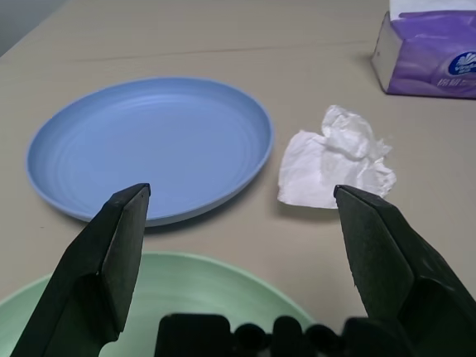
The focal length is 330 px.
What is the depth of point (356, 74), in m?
0.37
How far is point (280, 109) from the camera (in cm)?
32.0
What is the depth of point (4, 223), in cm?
22.2
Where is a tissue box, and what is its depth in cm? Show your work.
Location: (425, 50)
Edge pixels: (423, 12), (423, 95)
Size in pixels = 95 − 12 = 83 px
Physical size ≈ 7.8 cm
Distance = focal length × physical size / size in pixels = 330 × 7.8 / 83 = 31.0 cm
